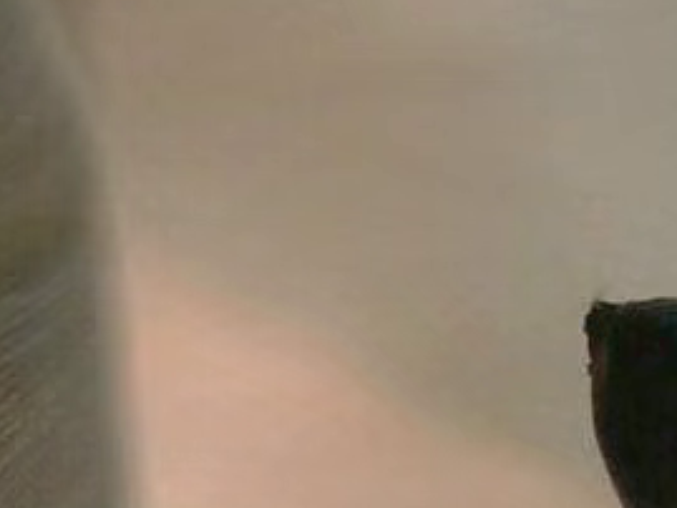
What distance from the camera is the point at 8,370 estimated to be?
0.11 metres

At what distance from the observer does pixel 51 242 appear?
0.371 feet

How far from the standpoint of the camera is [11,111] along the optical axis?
0.341ft

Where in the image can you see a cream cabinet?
[378, 134]

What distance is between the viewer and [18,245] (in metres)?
0.11

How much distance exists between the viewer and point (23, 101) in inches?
4.14
